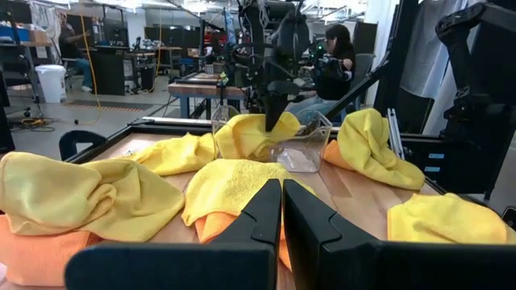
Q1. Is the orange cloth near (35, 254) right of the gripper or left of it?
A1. left

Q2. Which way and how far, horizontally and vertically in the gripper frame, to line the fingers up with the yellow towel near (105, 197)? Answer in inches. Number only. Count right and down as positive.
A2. [-8.2, 4.6]

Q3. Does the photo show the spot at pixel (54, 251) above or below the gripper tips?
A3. below

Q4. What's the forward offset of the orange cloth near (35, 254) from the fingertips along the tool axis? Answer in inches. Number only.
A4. 4.4

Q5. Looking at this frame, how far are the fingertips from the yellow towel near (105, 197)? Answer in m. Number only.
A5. 0.307

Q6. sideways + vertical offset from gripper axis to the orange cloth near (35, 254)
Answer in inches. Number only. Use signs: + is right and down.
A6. [-9.4, 5.4]

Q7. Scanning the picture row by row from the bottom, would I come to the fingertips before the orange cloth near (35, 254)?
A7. no

